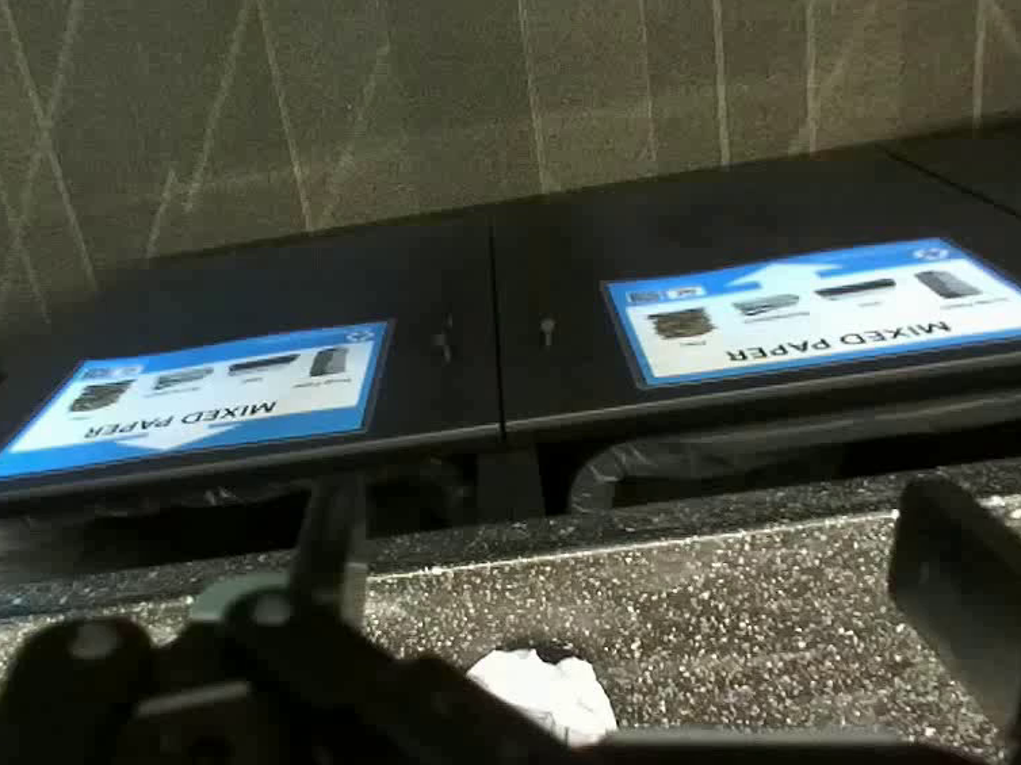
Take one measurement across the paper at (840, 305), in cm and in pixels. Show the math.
Real span ≈ 27.7 cm
Opposite edges: (624, 335), (1010, 282)
Span in the image = √((1010 - 624)² + (335 - 282)²) = 390 px
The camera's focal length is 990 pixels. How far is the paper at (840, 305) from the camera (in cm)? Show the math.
Distance = focal length × real span / span in the image = 990 × 27.7 / 390 = 70.3 cm
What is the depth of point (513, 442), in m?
0.652
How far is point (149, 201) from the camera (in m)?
1.280
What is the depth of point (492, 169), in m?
1.238
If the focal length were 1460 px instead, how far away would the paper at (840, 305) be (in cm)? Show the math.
Distance = focal length × real span / span in the image = 1460 × 27.7 / 390 = 103.7 cm
